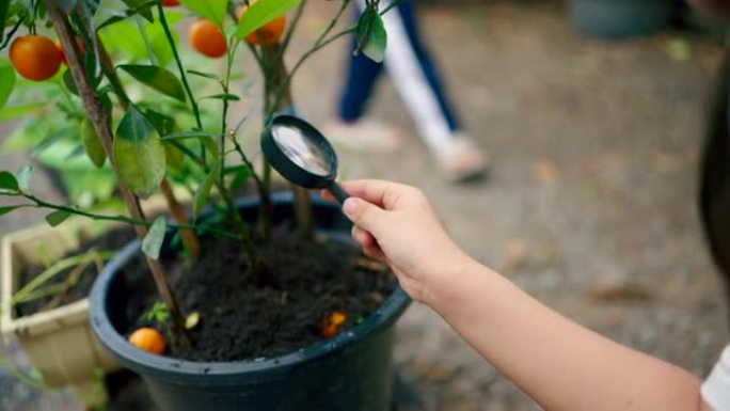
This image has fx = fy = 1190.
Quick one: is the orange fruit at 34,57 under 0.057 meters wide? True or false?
true
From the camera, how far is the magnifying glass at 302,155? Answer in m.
1.157
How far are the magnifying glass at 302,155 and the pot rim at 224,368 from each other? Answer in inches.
8.7
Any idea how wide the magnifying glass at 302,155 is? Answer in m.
0.056
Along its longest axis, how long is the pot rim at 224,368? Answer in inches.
11.8
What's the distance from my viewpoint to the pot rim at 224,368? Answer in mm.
1154
